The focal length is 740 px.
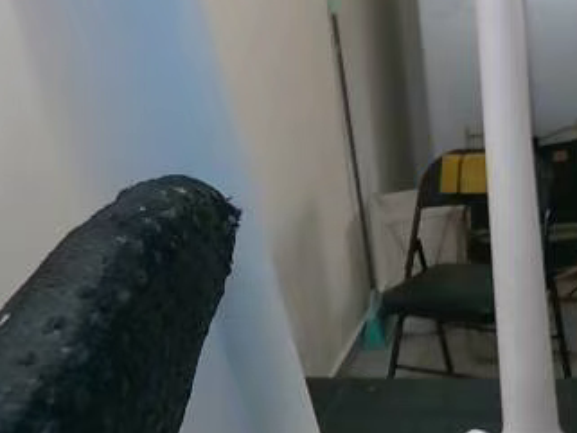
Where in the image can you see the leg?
[128,65]

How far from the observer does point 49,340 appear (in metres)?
0.067

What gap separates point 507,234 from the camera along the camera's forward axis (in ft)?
1.747

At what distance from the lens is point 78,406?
0.066m

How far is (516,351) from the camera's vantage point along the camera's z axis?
53.7 centimetres

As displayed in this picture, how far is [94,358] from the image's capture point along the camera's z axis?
0.223 feet

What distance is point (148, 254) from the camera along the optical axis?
0.261 feet

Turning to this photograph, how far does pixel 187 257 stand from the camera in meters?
0.086
